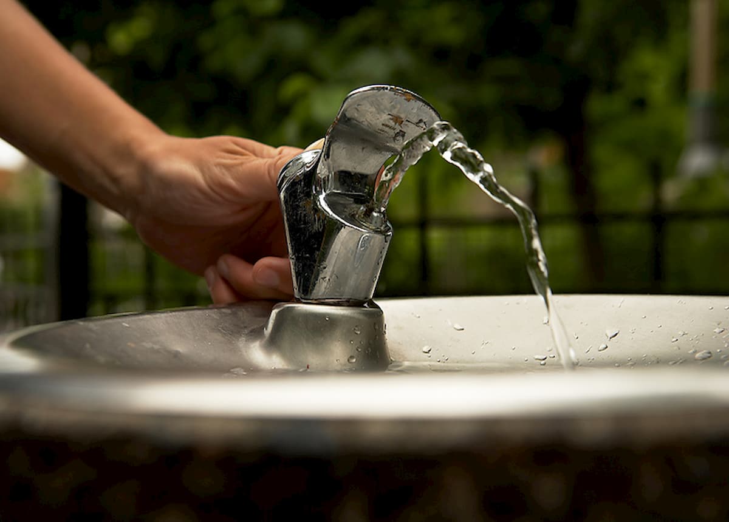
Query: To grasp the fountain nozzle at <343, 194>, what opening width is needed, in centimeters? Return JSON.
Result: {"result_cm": 5.8}
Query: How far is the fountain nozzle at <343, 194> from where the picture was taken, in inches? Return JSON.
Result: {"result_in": 24.4}
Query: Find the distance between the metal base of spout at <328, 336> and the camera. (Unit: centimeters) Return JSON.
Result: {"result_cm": 60.7}
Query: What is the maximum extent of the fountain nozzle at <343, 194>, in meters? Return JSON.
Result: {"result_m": 0.107}
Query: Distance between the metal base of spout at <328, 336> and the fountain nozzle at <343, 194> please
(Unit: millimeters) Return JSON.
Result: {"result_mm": 67}
